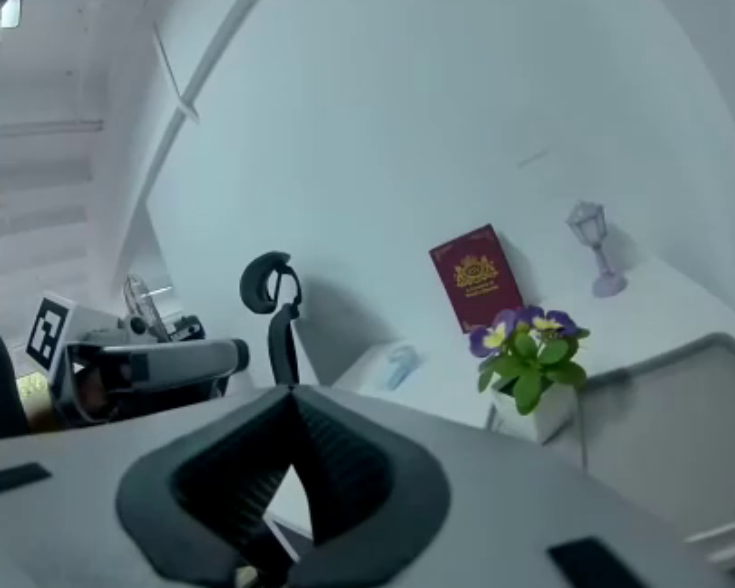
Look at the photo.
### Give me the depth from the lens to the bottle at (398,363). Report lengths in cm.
The depth is 62.4 cm.

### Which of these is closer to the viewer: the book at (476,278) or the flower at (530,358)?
Going with the flower.

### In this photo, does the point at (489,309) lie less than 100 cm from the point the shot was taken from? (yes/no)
Yes

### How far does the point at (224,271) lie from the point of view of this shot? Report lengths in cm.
Depth: 120.9 cm.

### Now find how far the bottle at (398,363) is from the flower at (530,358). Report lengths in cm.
Looks like 39.9 cm.

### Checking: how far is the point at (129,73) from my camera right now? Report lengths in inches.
The depth is 41.9 in.

